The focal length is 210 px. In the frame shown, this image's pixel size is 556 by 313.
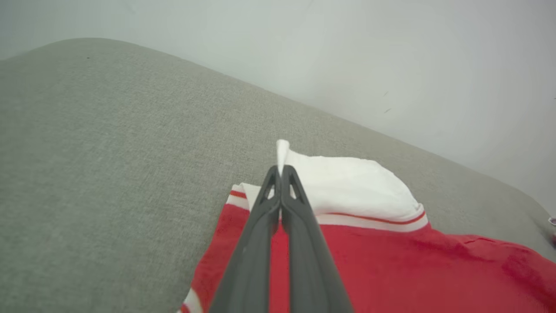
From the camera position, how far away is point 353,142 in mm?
290

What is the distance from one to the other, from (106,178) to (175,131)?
0.07 meters

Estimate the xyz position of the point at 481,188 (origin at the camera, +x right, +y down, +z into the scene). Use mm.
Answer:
(356, 65, 348)

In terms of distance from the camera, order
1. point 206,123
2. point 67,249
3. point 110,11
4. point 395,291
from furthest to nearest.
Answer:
1. point 110,11
2. point 206,123
3. point 395,291
4. point 67,249

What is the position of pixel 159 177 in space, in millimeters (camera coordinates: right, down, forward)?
(-88, 20, 160)

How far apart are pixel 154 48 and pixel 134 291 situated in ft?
1.42

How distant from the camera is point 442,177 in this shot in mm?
315

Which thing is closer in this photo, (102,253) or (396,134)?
(102,253)

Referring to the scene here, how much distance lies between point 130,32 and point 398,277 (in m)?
0.54

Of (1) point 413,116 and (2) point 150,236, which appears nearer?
(2) point 150,236

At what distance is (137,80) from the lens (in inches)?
9.36

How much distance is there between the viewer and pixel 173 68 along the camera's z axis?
28.5 cm

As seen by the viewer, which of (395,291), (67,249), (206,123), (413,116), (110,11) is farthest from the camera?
(413,116)

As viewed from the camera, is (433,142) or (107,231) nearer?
(107,231)

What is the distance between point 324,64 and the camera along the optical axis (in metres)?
0.42

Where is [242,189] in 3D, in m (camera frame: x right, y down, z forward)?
(-0.027, 0.032, 0.172)

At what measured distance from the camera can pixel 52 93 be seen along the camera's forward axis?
19.0 centimetres

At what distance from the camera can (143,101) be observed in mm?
214

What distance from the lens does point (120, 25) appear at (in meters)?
0.38

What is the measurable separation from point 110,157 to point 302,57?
0.36 metres

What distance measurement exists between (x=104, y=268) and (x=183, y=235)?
4.4cm

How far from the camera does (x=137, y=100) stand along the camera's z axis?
8.41 inches

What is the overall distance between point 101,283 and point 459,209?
364 mm
